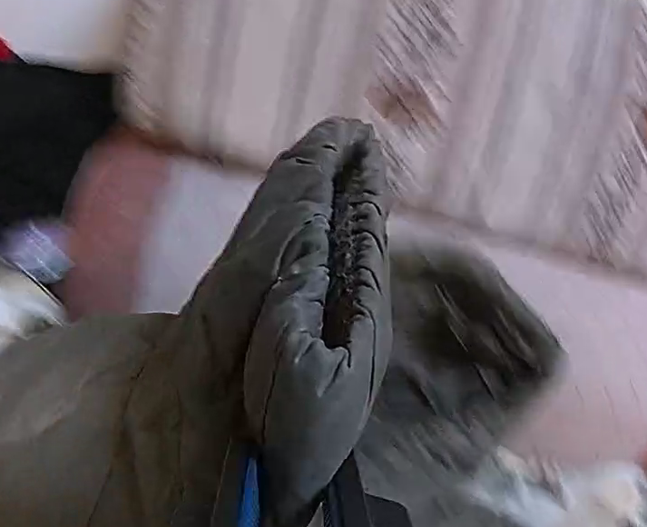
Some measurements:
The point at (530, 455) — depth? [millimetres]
597 millimetres
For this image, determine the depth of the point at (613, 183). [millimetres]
565 millimetres
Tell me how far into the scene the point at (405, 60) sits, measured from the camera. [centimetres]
50.0 centimetres
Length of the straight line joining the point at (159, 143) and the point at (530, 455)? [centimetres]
53.9 centimetres
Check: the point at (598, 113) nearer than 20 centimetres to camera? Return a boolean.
False
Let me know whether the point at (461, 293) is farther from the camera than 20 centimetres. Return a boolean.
True
